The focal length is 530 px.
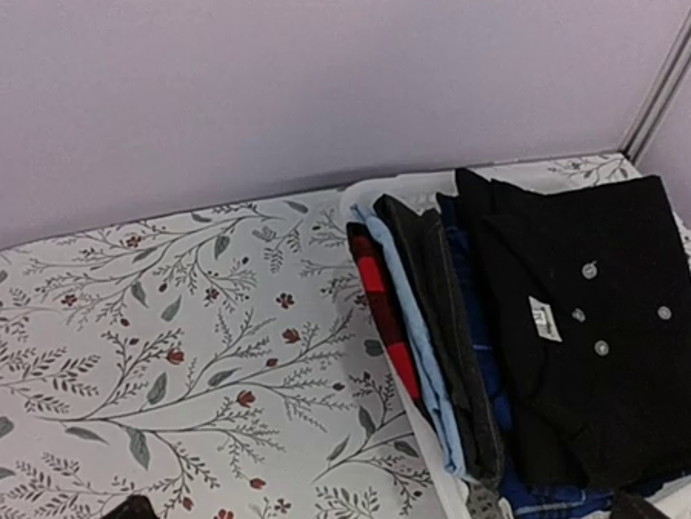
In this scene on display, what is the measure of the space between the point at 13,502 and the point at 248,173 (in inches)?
15.85

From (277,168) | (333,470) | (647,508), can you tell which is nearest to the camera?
(647,508)

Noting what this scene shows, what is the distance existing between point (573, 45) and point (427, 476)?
538mm

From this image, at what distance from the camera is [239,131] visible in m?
0.521

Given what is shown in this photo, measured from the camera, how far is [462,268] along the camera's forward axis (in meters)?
0.365

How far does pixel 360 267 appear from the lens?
356mm

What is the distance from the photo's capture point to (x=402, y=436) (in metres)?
0.419

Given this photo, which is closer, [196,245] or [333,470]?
[333,470]

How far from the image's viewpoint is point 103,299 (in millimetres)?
467

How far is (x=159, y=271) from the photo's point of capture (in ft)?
1.633

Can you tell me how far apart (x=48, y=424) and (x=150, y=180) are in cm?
26.5

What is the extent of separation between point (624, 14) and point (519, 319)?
19.75 inches

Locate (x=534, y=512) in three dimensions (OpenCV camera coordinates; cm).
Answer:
(11.4, 15.6, 28.2)

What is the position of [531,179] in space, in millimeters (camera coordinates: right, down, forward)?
(254, -110, 681)

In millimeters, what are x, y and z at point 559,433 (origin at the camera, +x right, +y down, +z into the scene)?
(131, 108, 293)

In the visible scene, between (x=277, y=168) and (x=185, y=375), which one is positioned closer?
(x=185, y=375)

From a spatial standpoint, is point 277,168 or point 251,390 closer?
point 251,390

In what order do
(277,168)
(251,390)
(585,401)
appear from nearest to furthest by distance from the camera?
(585,401) < (251,390) < (277,168)

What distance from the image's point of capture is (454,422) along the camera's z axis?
0.970 ft

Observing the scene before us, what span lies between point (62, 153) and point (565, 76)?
60.7 cm

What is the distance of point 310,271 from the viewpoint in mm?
523

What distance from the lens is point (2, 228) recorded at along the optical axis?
1.574 ft

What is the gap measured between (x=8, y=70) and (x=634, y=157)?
2.970ft
